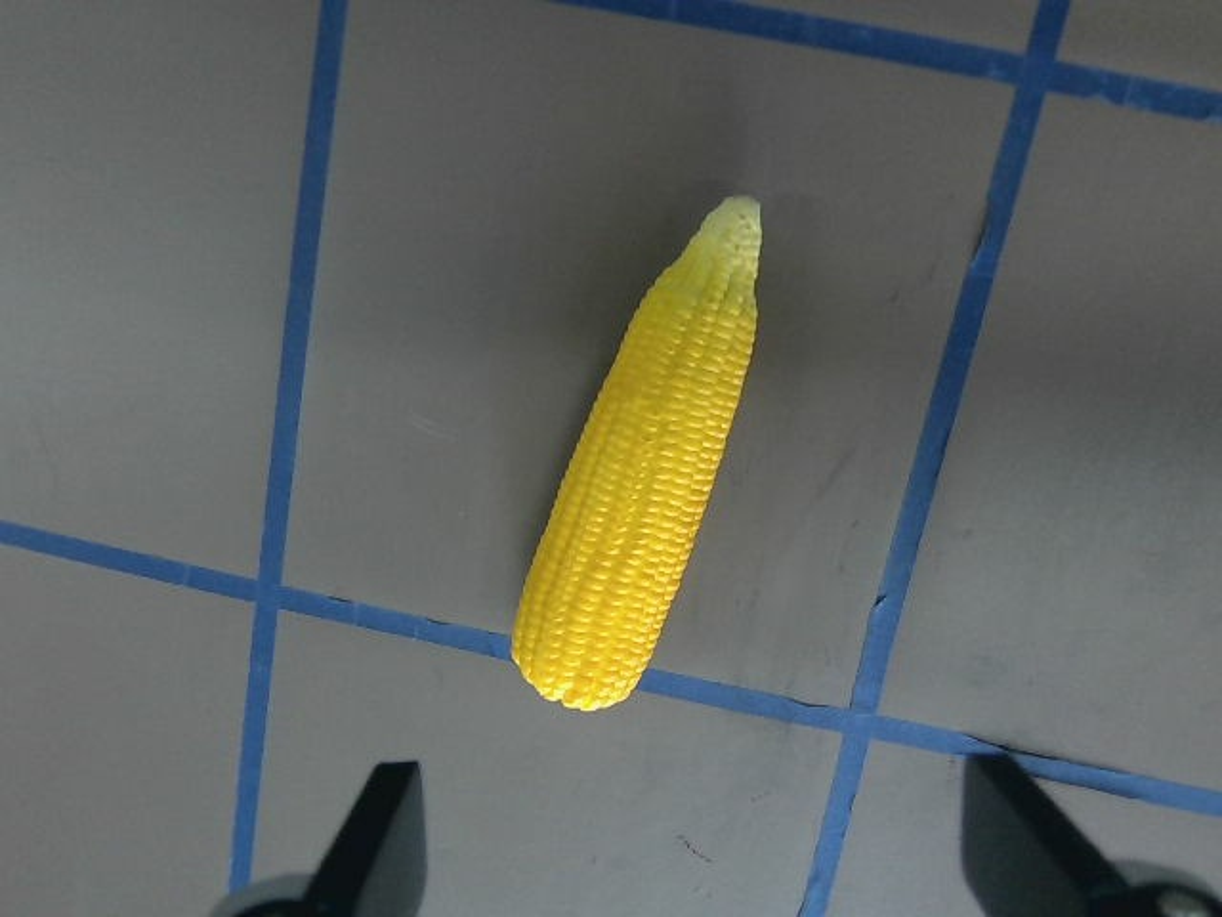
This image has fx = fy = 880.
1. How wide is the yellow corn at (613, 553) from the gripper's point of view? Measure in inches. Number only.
1.8
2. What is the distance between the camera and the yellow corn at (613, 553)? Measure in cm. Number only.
29.1
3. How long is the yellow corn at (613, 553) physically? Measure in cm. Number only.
17.8
